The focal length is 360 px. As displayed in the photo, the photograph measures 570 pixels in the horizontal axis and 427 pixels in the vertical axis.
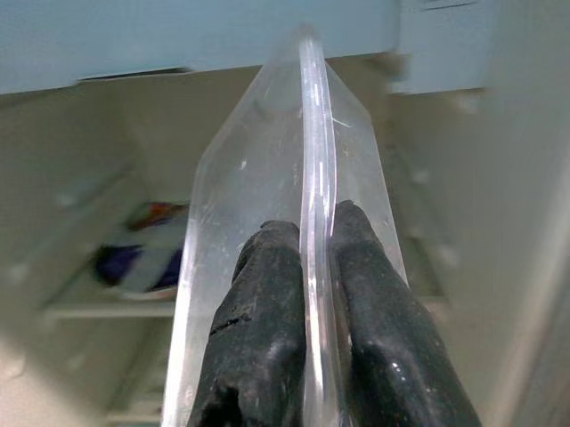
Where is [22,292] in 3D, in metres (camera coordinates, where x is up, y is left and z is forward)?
(-0.075, 0.241, 0.329)

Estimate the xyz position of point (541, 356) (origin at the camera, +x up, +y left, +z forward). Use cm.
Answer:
(-7.3, -12.9, 17.7)

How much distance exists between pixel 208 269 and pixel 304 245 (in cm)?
11.4

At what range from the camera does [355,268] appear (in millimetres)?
66

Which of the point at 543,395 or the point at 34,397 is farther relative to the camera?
the point at 34,397

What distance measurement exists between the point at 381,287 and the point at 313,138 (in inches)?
1.85

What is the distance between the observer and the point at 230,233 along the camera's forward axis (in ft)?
0.596

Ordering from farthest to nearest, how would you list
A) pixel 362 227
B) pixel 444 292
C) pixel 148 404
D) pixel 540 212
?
pixel 148 404 → pixel 444 292 → pixel 540 212 → pixel 362 227

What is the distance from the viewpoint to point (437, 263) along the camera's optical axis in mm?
303

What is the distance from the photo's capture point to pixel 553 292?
0.531ft

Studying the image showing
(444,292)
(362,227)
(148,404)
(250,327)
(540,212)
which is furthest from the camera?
(148,404)

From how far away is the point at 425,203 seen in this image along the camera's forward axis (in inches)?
12.87

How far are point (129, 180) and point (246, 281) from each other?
469mm

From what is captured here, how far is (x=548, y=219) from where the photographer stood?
160 millimetres

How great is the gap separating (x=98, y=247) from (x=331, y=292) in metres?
0.411

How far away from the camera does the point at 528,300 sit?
181 mm

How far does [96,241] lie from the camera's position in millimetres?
417

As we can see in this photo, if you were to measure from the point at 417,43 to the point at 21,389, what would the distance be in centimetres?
42.0

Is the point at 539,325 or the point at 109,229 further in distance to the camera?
the point at 109,229

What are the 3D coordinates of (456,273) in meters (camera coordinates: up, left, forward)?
(-0.048, -0.130, 0.269)

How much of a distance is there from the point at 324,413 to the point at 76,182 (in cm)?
41.6

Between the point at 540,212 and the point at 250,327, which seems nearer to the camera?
the point at 250,327

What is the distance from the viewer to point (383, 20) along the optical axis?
0.566 feet
